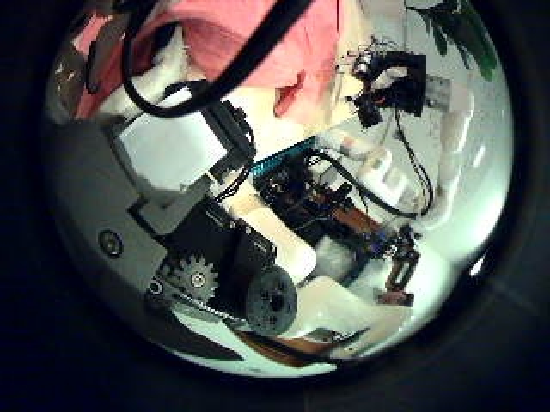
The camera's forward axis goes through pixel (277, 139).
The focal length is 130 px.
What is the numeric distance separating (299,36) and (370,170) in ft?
1.473

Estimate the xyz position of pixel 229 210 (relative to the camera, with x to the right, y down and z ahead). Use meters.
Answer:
(-0.105, 0.157, 0.255)

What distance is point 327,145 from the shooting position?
0.549 metres

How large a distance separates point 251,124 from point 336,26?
0.402 meters

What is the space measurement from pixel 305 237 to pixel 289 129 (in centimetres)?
62.8

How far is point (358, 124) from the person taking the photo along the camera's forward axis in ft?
3.851

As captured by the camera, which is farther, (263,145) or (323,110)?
(323,110)

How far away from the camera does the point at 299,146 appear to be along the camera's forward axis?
54.1cm

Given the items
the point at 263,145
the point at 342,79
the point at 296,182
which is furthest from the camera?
the point at 296,182

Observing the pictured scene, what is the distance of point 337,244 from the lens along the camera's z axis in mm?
537

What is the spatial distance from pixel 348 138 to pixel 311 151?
16.5cm

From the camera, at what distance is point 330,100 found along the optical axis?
17.89 inches

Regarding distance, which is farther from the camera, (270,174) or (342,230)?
(342,230)

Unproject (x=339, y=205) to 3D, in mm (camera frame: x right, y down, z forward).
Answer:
(172, 183, 314)

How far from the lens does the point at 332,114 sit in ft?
1.647

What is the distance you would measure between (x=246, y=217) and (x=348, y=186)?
0.305 meters

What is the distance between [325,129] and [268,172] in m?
0.302

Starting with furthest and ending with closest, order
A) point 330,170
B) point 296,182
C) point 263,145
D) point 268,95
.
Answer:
point 330,170
point 296,182
point 263,145
point 268,95

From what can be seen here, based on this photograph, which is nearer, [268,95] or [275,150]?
[268,95]

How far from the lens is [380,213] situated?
1116 millimetres

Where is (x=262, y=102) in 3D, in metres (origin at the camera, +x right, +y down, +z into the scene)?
(-0.034, -0.084, 0.289)

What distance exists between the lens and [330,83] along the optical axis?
41.1 cm

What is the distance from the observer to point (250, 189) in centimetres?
29.5
